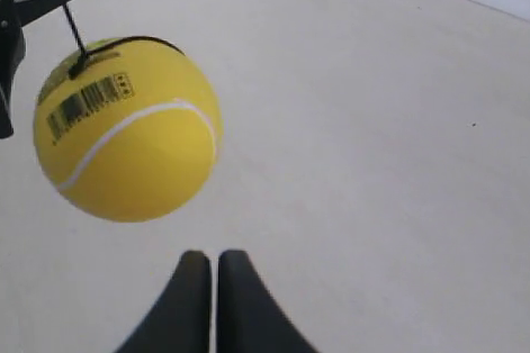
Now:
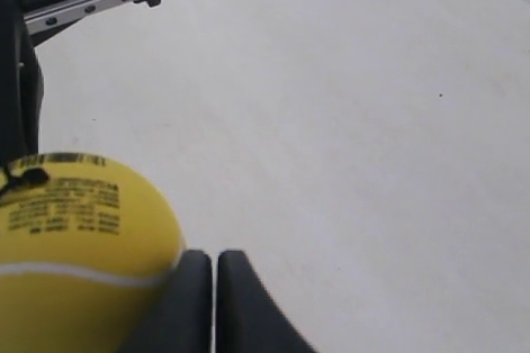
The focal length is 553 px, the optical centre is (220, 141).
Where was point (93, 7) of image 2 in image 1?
moved
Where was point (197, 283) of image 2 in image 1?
on the gripper
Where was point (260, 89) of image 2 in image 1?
[292, 135]
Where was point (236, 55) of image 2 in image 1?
[267, 106]
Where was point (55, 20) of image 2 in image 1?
moved
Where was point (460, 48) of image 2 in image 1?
[487, 80]
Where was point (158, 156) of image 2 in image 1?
[198, 205]
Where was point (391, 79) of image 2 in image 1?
[420, 114]
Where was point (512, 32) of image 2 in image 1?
out of view
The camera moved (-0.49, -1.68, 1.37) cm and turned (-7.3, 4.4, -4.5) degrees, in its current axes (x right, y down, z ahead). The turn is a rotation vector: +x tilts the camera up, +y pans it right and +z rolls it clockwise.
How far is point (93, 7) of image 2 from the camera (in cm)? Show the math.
Same point in image 1: it moved, so can't triangulate
Estimated depth ≈ 20.9 cm
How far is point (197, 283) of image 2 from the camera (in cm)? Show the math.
Same point in image 1: it moves with the camera, so can't triangulate
Estimated depth ≈ 9.8 cm
